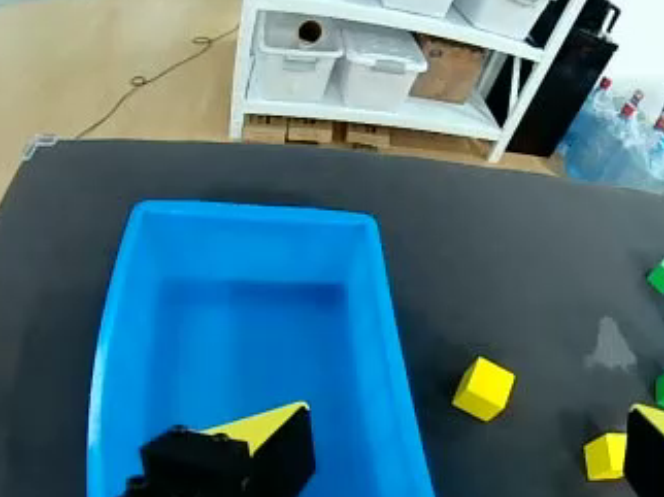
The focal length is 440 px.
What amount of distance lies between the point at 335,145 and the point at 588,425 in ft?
4.880

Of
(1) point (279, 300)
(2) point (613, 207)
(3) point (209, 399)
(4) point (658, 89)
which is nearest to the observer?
(3) point (209, 399)

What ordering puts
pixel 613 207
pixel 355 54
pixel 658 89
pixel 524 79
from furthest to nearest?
pixel 658 89, pixel 524 79, pixel 355 54, pixel 613 207

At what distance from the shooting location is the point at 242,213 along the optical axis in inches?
11.22

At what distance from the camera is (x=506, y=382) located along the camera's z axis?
0.275 meters

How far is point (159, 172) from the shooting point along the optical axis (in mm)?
389

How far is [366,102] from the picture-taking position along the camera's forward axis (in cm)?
155.1

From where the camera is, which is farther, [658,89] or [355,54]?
[658,89]

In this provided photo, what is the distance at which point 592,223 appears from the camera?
462mm

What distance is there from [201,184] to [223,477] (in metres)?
0.345

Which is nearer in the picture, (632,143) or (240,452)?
(240,452)

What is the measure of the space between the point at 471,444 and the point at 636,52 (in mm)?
2560

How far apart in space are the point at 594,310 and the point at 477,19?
1.304 m

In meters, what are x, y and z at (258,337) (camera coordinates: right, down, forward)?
(-0.054, 0.061, 0.303)

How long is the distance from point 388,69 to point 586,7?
904 millimetres

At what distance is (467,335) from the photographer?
0.330 m

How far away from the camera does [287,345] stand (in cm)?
30.2

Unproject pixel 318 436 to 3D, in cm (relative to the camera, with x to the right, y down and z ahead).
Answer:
(-1.4, 11.9, 26.3)

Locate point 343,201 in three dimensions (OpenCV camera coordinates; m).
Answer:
(0.010, -0.044, 0.405)

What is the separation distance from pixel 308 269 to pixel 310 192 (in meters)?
0.104

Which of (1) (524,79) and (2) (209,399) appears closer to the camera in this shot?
(2) (209,399)

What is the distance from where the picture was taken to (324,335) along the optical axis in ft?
1.024

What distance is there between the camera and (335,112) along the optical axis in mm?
1558
